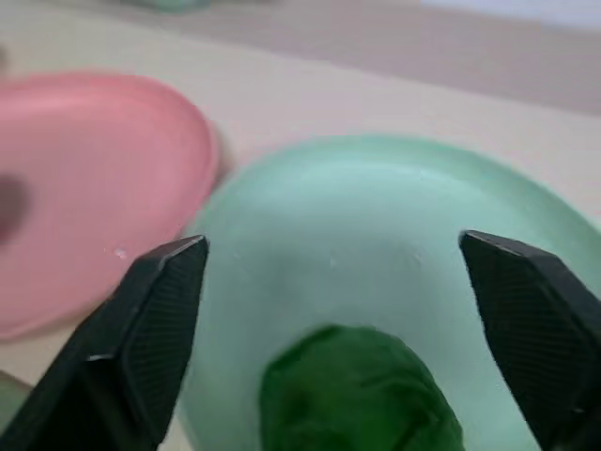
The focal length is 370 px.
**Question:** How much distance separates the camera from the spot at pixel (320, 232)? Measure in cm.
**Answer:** It's roughly 18.6 cm from the lens.

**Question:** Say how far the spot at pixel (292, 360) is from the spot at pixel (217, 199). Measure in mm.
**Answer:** Roughly 89 mm in a straight line.

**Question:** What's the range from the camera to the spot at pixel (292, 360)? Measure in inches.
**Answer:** Depth: 5.2 in.

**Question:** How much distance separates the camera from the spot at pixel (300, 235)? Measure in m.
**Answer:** Close to 0.184 m.

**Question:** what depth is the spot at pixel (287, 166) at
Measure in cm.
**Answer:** Approximately 20.8 cm.

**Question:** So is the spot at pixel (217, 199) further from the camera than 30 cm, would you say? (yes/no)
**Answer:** No

